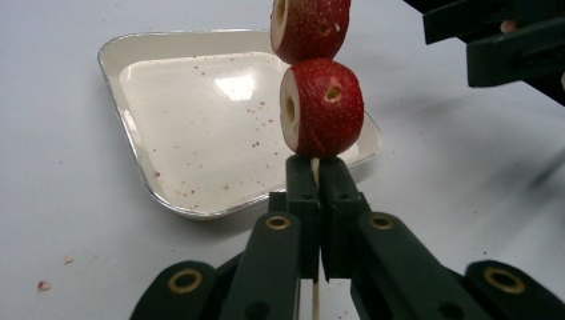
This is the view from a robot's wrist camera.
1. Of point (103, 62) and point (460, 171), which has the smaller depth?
point (103, 62)
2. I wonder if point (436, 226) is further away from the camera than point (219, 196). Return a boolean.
true
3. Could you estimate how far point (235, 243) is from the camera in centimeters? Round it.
14
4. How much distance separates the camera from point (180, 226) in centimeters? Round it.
14
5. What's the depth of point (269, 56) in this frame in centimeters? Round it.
25
